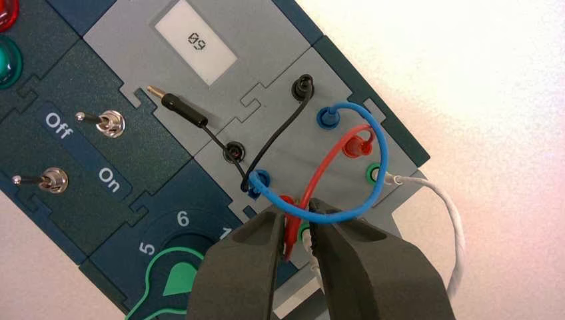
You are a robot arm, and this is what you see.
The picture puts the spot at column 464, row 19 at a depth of 9.8 inches.
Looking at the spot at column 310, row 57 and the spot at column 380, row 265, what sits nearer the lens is the spot at column 380, row 265.
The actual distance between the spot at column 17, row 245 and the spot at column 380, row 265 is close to 14.0 inches.
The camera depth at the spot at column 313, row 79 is 6.8 inches.
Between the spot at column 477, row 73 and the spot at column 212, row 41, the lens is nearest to the spot at column 212, row 41.
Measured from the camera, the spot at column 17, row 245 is 11.0 inches away.
